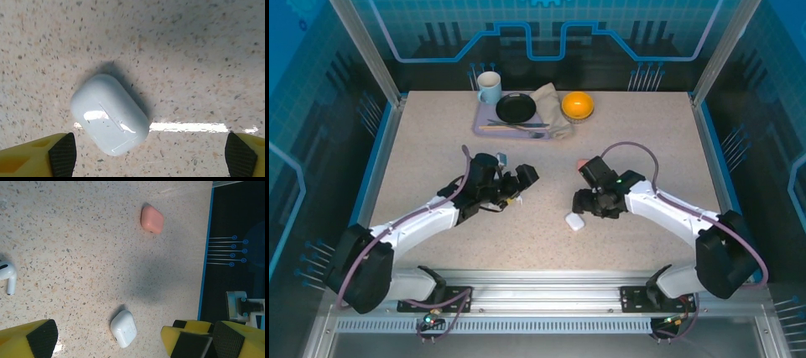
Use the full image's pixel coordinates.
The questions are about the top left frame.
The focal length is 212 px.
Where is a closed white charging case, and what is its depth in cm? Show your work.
Position in the image: (110, 114)
Edges: (84, 84), (134, 146)
Apparent size = √((134 − 84)² + (146 − 84)²) = 80 px
True size ≈ 5.7 cm
Distance from the camera = focal length × true size ÷ apparent size = 212 × 5.7 ÷ 80 = 15.1 cm
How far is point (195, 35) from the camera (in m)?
0.15
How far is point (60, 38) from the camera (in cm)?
16.6
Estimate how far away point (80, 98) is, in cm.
15.2
